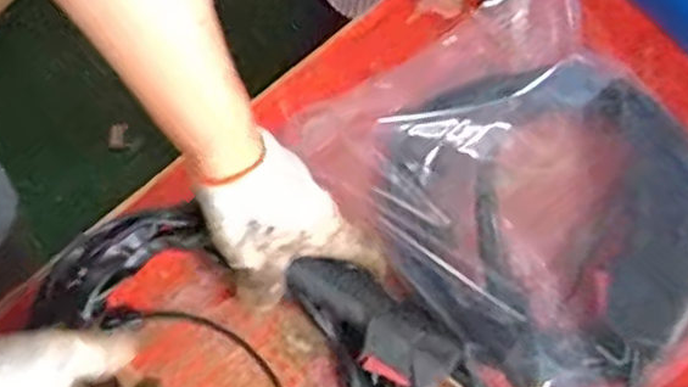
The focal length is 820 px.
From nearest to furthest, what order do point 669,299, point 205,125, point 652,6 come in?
point 205,125 < point 669,299 < point 652,6

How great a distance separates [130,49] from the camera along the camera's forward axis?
1.475ft

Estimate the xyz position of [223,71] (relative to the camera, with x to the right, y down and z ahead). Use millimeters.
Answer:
(-71, -71, 472)

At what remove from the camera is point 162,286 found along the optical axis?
24.01 inches

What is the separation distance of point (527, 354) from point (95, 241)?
0.316 m

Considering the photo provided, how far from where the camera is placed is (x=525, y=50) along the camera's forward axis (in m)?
0.717

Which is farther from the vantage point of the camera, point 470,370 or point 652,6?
point 652,6

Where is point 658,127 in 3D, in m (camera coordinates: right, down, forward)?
(0.250, -0.053, 0.705)

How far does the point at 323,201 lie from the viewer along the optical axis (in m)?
0.564

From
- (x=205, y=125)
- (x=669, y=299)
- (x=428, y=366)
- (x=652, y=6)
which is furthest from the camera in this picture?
(x=652, y=6)

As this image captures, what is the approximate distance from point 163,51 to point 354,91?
0.855 feet

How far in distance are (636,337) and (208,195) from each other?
342 mm

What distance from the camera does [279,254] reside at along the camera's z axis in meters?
0.537

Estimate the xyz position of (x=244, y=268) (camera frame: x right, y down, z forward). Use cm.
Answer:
(-6.9, 5.1, 55.1)

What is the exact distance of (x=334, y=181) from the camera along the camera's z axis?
61.6 cm

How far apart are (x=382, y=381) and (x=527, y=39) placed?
31.4 centimetres

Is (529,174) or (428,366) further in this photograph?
(529,174)

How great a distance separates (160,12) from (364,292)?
0.257m

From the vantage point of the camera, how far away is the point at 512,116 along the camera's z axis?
2.226 feet

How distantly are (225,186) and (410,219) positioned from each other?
162 mm

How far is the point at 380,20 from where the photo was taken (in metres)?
0.755

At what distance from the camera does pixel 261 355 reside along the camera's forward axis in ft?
1.988

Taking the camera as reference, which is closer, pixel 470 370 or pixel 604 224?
pixel 470 370
